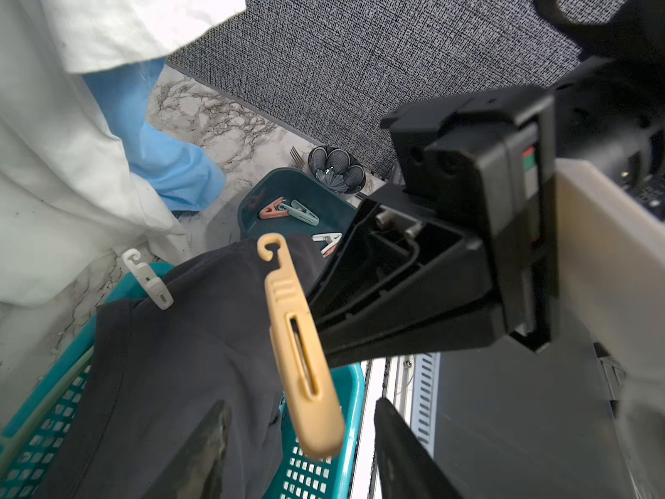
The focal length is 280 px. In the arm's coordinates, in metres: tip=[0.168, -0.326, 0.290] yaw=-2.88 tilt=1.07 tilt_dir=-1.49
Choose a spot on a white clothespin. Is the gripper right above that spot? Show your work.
White clothespin: at (147, 279)
Spot straight below the gripper: (296, 412)
Gap right in the image ~ -0.089 m
Gap up in the image ~ 0.104 m
Image right, in the arm's axes = (cos(yaw), sin(yaw)) = (cos(-2.88), sin(-2.88)) = (-0.966, -0.259)
Image up, in the arm's axes = (-sin(yaw), cos(yaw)) = (0.259, -0.966)
Move = gap right * image right + gap up * image up = -0.089 * (-0.966, -0.259) + 0.104 * (0.259, -0.966) = (0.113, -0.077) m
New position = tip + move = (0.168, -0.326) + (0.113, -0.077) = (0.281, -0.403) m
Length of the move = sqrt(0.113**2 + (-0.077)**2) = 0.137 m
Lined up (within 0.02 m)? 0.137 >= 0.02, so no
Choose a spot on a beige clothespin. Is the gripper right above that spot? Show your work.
Beige clothespin: at (296, 345)
Spot straight below the gripper: (296, 412)
Gap right in the image ~ -0.006 m
Gap up in the image ~ 0.015 m
Image right, in the arm's axes = (cos(yaw), sin(yaw)) = (cos(-2.88), sin(-2.88)) = (-0.966, -0.259)
Image up, in the arm's axes = (-sin(yaw), cos(yaw)) = (0.259, -0.966)
Move = gap right * image right + gap up * image up = -0.006 * (-0.966, -0.259) + 0.015 * (0.259, -0.966) = (0.010, -0.013) m
New position = tip + move = (0.168, -0.326) + (0.010, -0.013) = (0.178, -0.339) m
Length of the move = sqrt(0.010**2 + (-0.013)**2) = 0.016 m
Lined up (within 0.02 m)? 0.016 < 0.02, so yes
